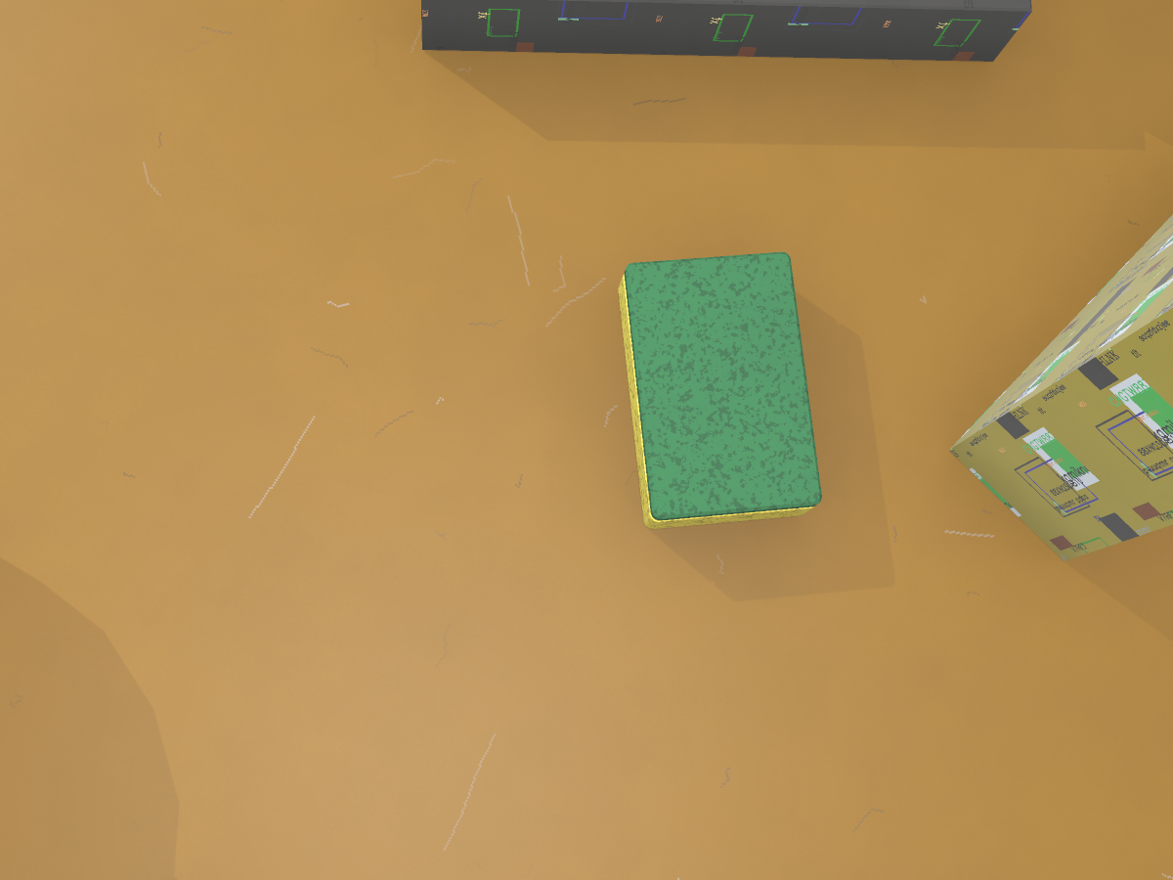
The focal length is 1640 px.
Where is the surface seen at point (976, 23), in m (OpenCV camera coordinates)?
(0.141, -0.150, 0.594)

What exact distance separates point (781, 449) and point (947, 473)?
0.234 feet

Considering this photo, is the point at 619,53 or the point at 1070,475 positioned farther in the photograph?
the point at 619,53

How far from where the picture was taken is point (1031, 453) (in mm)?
541

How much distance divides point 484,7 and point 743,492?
0.629ft

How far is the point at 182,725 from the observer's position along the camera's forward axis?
0.551 meters

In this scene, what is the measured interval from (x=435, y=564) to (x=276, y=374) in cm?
8.8

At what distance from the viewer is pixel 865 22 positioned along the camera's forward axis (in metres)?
0.590

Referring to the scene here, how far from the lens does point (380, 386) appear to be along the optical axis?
1.904ft

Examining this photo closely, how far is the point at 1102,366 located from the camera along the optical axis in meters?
0.462

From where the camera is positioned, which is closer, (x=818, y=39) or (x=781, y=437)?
(x=781, y=437)

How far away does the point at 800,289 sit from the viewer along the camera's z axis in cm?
60.1

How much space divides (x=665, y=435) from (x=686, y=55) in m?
0.154

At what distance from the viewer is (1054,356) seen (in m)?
0.555

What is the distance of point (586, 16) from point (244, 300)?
158 millimetres

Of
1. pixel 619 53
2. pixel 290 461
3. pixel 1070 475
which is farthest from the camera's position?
pixel 619 53

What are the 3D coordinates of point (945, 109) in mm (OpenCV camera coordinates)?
(136, -125, 621)

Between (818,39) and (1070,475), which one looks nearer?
(1070,475)

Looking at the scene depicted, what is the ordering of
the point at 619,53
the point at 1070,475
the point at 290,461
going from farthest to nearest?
the point at 619,53 → the point at 290,461 → the point at 1070,475

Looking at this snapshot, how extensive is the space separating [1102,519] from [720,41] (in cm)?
22.0

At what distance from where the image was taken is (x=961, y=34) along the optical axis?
60.2 cm

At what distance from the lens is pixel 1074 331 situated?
0.565 m

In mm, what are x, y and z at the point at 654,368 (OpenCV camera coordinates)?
(23, -25, 563)
